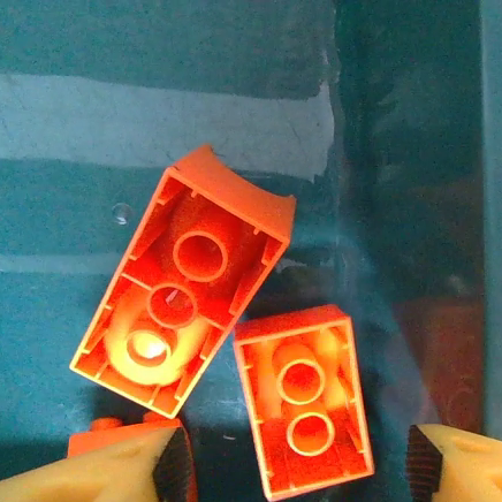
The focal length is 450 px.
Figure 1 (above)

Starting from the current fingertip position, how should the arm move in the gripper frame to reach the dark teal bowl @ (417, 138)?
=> The move that takes the tool tip to the dark teal bowl @ (417, 138), in its own frame, is 1.1 in to the right, 2.2 in up and 1.5 in forward.
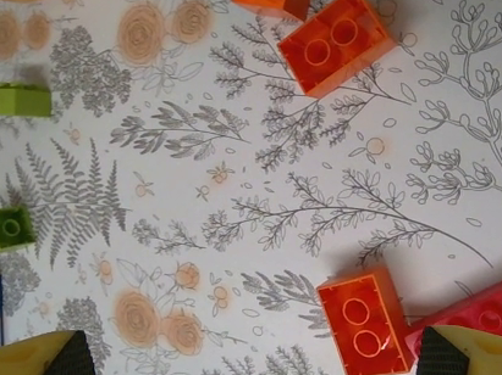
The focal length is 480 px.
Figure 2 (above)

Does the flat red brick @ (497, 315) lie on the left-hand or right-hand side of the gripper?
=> The flat red brick @ (497, 315) lies to the gripper's right.
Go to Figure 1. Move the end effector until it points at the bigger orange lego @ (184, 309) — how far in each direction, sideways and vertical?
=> Along its own axes, the gripper should go toward the bigger orange lego @ (184, 309) by 1.2 in to the left and 0.6 in up.
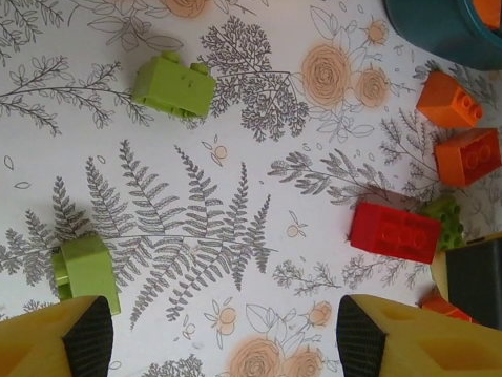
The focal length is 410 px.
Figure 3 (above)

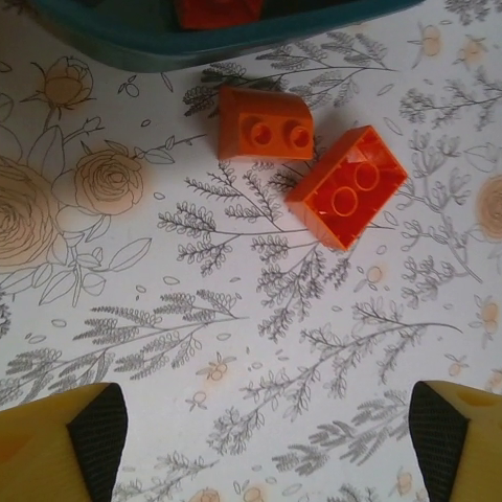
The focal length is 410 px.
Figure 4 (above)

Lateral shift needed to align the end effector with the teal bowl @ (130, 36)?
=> The left/right displacement of the teal bowl @ (130, 36) relative to the tool tip is 1.3 in to the left.
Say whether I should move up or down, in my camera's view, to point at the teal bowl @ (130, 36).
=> In the wrist camera frame, the gripper points at the teal bowl @ (130, 36) by going up.
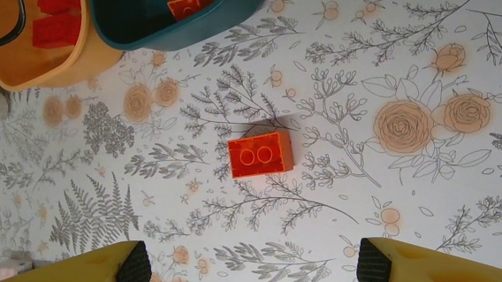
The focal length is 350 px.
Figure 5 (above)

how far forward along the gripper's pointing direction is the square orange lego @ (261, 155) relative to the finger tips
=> Along where the gripper points, the separation between its tips and the square orange lego @ (261, 155) is 6.7 in.
